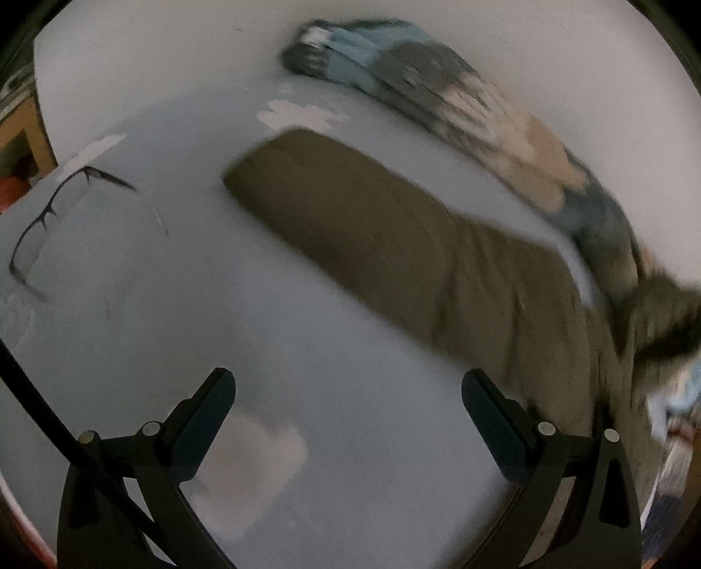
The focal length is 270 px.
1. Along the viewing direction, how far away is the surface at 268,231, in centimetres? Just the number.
21.1
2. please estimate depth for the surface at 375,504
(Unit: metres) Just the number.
0.135
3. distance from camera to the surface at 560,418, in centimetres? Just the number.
15.6
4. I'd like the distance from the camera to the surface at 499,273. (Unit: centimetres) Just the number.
21.3
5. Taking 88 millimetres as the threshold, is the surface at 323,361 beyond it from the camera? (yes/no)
Yes.
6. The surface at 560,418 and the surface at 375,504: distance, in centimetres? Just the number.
16.5
